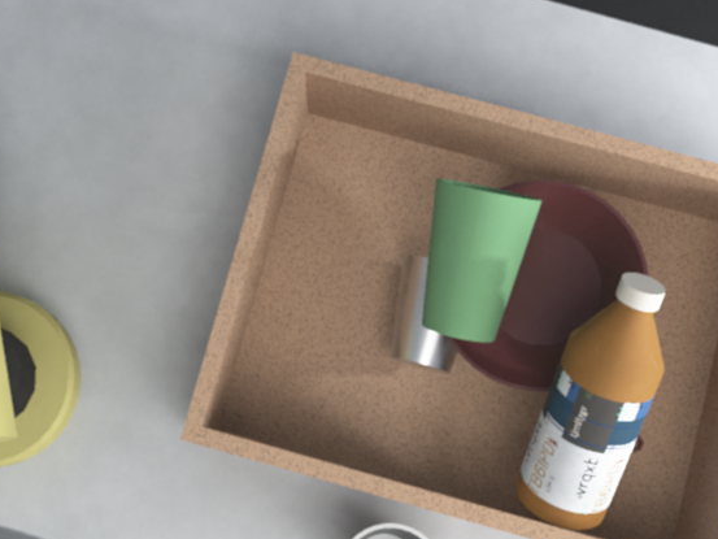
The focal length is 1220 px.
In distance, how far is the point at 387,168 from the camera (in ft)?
3.375

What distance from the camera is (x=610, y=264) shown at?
928 millimetres

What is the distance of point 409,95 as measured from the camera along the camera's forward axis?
91.7 centimetres

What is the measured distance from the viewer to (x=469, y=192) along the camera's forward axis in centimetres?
86.1

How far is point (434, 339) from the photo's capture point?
948 millimetres

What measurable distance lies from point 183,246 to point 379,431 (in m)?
0.223

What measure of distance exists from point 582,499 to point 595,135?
26.5 cm

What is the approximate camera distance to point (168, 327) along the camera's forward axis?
1.009 meters

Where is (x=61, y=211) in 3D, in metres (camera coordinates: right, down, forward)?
(-0.250, -0.049, 1.021)

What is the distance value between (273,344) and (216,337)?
12.2cm

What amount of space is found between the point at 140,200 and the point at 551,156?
0.341 m

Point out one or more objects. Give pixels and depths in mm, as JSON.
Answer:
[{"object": "bottle", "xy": [595, 409], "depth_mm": 843}, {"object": "cup", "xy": [474, 257], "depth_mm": 869}]

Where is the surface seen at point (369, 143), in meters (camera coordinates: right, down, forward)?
(0.009, -0.106, 1.031)

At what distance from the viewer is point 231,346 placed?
93.1cm

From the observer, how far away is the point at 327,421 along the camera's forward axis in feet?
3.275
